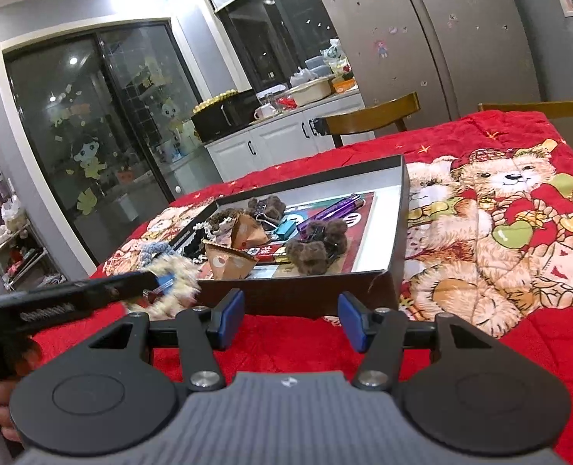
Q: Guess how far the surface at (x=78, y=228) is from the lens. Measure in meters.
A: The depth is 1.424 meters.
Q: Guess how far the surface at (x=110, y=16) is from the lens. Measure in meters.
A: The depth is 1.422 meters.
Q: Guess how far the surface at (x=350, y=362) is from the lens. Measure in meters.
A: The depth is 0.168 meters.
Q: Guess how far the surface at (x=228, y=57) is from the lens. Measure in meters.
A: The depth is 2.124 meters.
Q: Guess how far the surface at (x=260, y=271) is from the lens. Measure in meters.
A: The depth is 0.302 meters.
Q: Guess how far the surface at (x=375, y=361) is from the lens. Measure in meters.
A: The depth is 0.064 meters.
